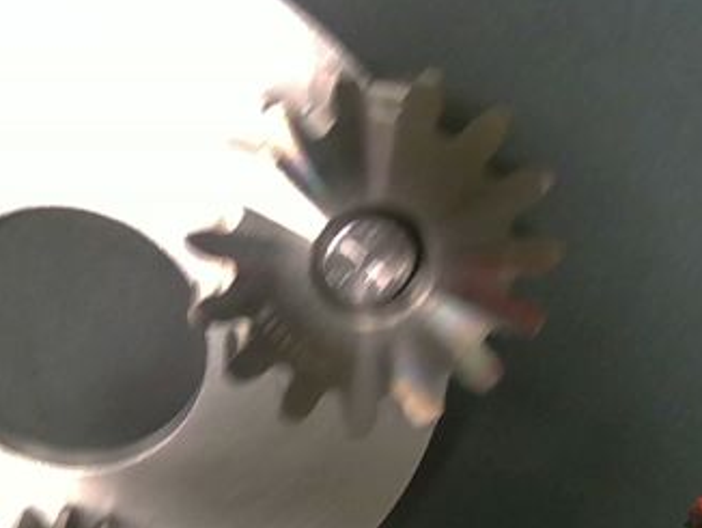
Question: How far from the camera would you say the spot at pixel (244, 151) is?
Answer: 135 mm

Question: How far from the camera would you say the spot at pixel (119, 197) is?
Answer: 135 mm

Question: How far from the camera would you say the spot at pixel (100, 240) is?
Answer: 142 mm

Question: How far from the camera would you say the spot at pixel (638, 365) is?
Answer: 163 mm

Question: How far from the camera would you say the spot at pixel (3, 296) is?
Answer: 144 mm

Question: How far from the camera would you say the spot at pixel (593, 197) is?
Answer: 152 mm

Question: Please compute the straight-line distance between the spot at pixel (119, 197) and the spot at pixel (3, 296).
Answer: 31 mm

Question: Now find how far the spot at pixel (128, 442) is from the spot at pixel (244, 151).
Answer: 62 mm

